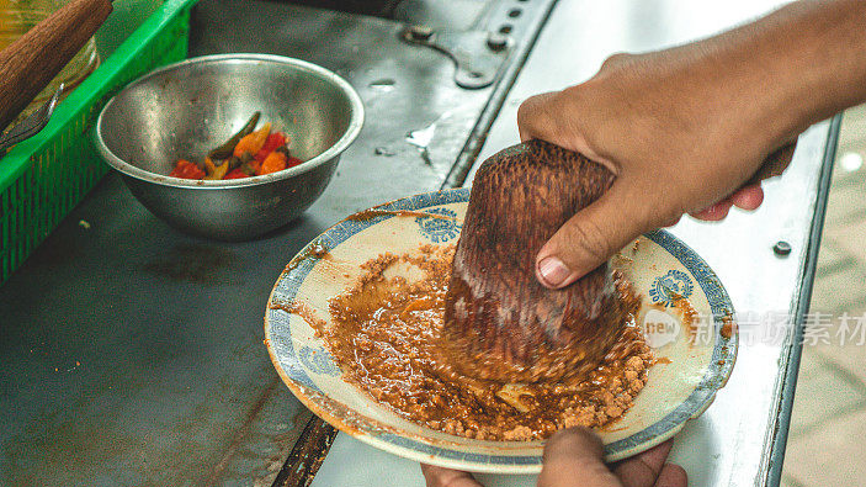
Give me a length estimate for the stainless steel bowl seen at column 211, row 121. Round it. approximately 16 centimetres
How far back from the lens is the stainless steel bowl seen at column 211, row 121? Round it. approximately 71 centimetres
